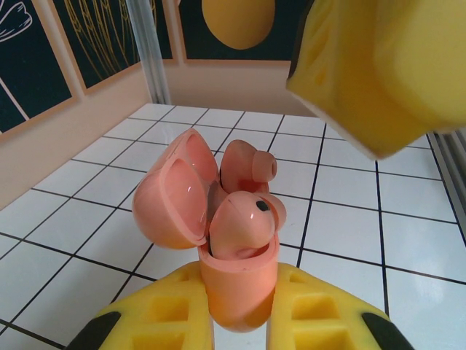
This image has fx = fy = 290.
> How wide must the gripper open to fit around the seated earbud at (243, 227)?
Close to 16 mm.
> how far away is the salmon-pink rounded charging case at (178, 195) from the seated earbud at (243, 227)
It's about 20 mm.
